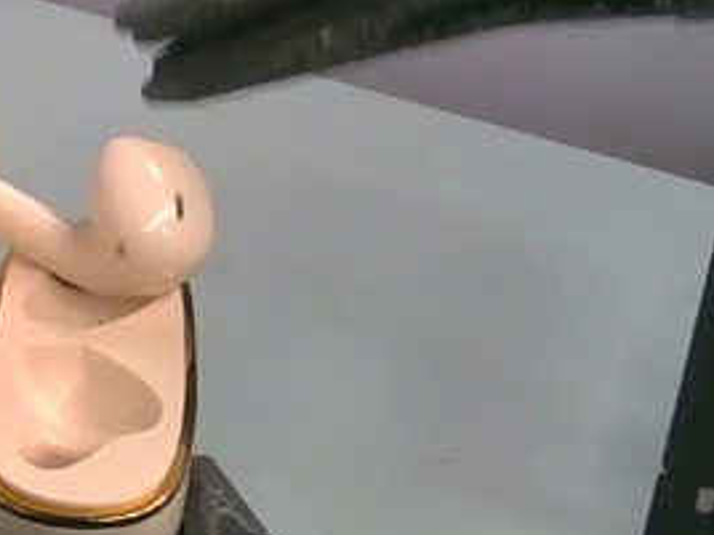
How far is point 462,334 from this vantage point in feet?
1.773

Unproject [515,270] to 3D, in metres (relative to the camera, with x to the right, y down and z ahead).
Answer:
(0.073, 0.002, 0.589)

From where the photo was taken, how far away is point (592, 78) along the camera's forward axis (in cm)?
73.0

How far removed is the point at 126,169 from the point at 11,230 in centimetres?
1.4

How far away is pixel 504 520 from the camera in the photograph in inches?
17.83

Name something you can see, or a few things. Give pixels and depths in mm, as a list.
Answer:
- cream earbud [142,214]: 122 mm
- open cream charging case [83,499]: 101 mm

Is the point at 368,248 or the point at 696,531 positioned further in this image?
the point at 368,248

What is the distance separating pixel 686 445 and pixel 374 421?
132mm

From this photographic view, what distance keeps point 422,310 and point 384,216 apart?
0.075m

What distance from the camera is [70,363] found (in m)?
0.116

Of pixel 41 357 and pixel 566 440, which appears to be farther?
pixel 566 440

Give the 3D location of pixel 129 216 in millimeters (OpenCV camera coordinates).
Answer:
(-25, -5, 122)

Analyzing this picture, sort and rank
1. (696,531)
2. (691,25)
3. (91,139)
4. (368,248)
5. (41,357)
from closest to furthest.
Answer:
(41,357)
(696,531)
(368,248)
(91,139)
(691,25)

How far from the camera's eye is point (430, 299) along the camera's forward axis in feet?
1.833

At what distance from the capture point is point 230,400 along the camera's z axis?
0.478m

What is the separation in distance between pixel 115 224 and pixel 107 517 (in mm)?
34

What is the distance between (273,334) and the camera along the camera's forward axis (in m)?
0.517

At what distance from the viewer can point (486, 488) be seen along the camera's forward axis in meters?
0.465
